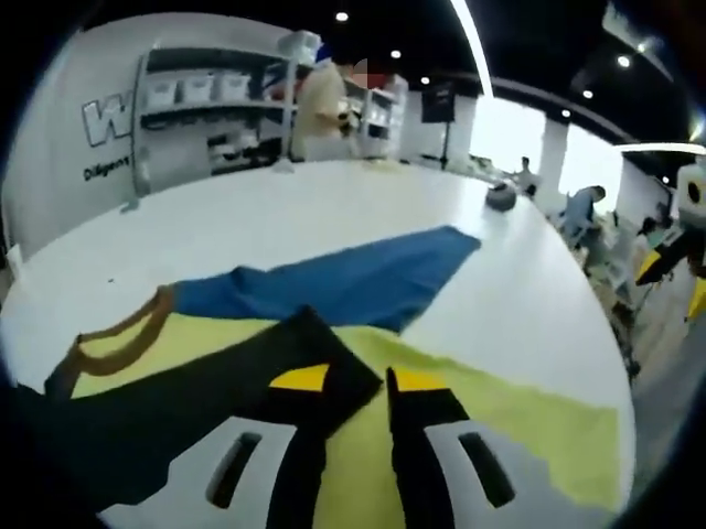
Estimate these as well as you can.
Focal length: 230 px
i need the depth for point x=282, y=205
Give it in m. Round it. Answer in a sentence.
Point x=282, y=205 lies at roughly 0.45 m from the camera.
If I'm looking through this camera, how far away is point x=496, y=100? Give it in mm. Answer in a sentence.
The camera is separated from point x=496, y=100 by 3602 mm.
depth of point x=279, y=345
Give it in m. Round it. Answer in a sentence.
Measured from the camera, point x=279, y=345 is 0.15 m away.
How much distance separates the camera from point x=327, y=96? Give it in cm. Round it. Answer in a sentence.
Along the camera's viewing axis, point x=327, y=96 is 125 cm out.
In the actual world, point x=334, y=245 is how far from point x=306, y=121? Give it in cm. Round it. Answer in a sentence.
A string stretched from point x=334, y=245 to point x=306, y=121 would measure 147 cm.
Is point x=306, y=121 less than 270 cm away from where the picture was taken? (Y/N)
Y
